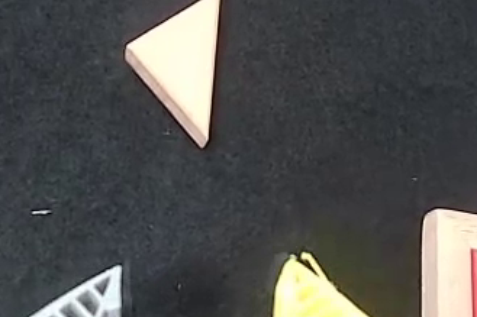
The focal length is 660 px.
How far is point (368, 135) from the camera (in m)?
0.19
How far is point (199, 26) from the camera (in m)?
0.19
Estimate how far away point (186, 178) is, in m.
0.18
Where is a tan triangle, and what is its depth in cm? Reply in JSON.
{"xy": [181, 64], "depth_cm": 18.5}
